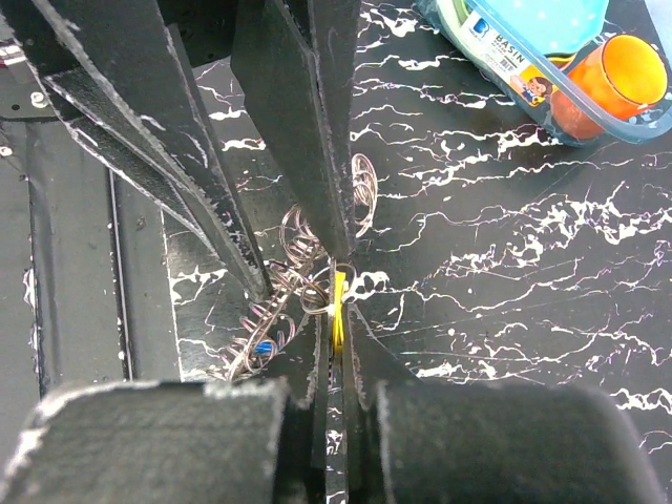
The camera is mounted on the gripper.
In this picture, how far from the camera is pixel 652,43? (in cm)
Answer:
About 58.5 centimetres
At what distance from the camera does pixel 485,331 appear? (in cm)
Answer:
About 42.1 centimetres
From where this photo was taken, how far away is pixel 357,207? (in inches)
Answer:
About 16.5 inches
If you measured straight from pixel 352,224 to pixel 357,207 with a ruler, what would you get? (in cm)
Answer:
About 29.4 centimetres
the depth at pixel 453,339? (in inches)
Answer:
About 16.2 inches
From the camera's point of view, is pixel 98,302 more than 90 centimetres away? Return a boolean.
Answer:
False
